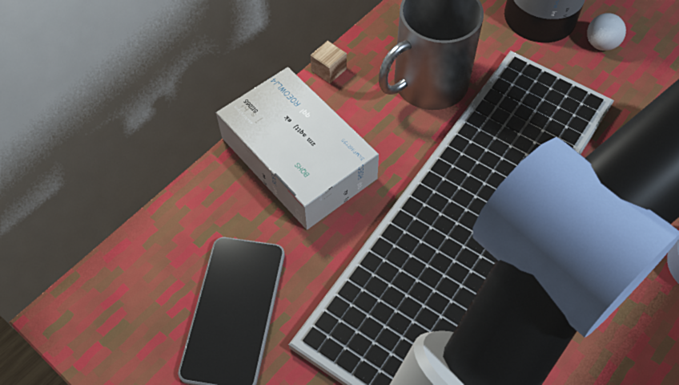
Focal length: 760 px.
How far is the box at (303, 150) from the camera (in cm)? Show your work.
Physical size ≈ 15.7 cm
Edges: (249, 91), (348, 198)
Size in the image = sqrt((348 - 249)^2 + (198 - 91)^2) = 146 px
Distance from the camera = focal length * physical size / size in the image = 760 * 15.7 / 146 = 81.7 cm
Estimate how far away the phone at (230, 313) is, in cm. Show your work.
Physical size ≈ 7.2 cm
Edges: (196, 306), (269, 322)
Size in the image = sqrt((269 - 196)^2 + (322 - 306)^2) = 75 px
Distance from the camera = focal length * physical size / size in the image = 760 * 7.2 / 75 = 73.0 cm
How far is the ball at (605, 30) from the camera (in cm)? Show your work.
Physical size ≈ 4.1 cm
Edges: (593, 18), (619, 44)
Size in the image = sqrt((619 - 593)^2 + (44 - 18)^2) = 37 px
Distance from the camera = focal length * physical size / size in the image = 760 * 4.1 / 37 = 84.2 cm
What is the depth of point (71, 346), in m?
0.713
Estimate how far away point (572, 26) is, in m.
0.899
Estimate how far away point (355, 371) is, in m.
0.684
